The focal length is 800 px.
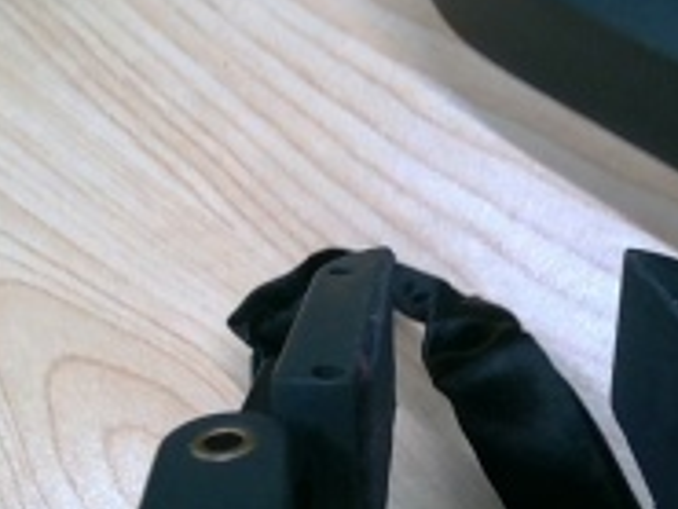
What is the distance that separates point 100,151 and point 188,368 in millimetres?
66

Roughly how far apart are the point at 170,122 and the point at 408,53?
5.8 centimetres

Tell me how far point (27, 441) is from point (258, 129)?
0.263 feet

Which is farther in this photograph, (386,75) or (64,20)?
(64,20)

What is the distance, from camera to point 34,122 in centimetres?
20.7

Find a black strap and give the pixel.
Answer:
(529, 415)

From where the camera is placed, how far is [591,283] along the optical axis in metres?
0.142

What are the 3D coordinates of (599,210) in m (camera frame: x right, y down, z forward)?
(0.050, -0.009, 0.150)

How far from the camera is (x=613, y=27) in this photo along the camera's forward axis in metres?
0.134

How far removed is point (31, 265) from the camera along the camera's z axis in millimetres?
181

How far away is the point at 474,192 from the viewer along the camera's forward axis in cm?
16.0

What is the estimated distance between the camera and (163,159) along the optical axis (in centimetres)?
18.8

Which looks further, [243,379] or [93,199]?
[93,199]

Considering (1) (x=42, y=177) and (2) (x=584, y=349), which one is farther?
(1) (x=42, y=177)

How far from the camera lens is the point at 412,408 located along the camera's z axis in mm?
134

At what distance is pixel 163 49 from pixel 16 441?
0.339ft

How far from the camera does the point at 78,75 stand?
0.700 ft

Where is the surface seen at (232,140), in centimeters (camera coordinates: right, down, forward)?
(-2.3, -2.5, 18.6)
